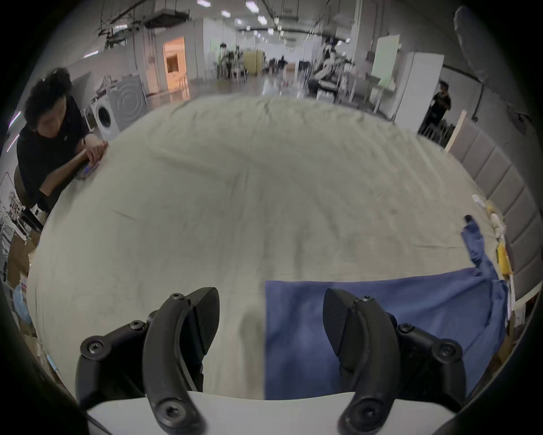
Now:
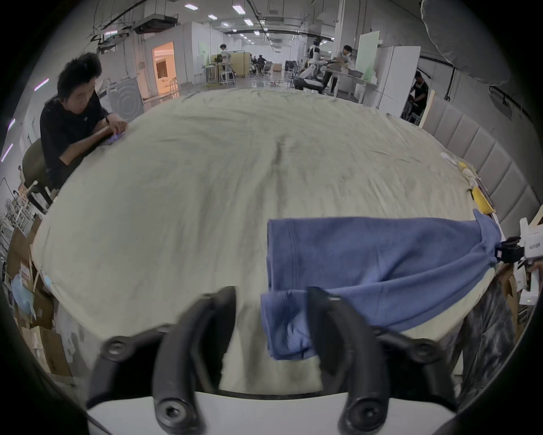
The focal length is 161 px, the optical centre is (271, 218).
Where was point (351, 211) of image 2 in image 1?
hidden
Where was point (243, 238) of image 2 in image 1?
hidden
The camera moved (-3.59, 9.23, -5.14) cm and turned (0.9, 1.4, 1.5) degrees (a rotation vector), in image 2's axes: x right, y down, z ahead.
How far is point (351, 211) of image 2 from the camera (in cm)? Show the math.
Match in image 1: hidden, so can't triangulate
Depth ≈ 19.3 cm
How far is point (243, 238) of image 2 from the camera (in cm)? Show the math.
Match in image 1: hidden, so can't triangulate
Depth ≈ 16.3 cm
